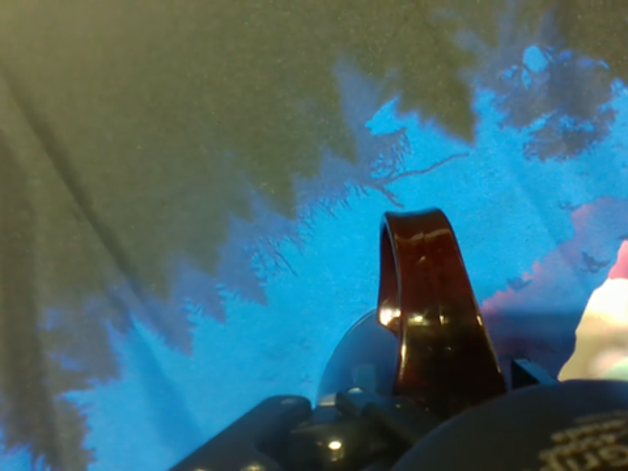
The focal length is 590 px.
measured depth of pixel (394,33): 330 mm
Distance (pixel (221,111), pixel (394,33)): 106 mm
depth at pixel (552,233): 322 mm
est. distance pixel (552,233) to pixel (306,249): 137 mm
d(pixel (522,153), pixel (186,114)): 188 mm
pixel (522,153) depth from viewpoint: 324 mm
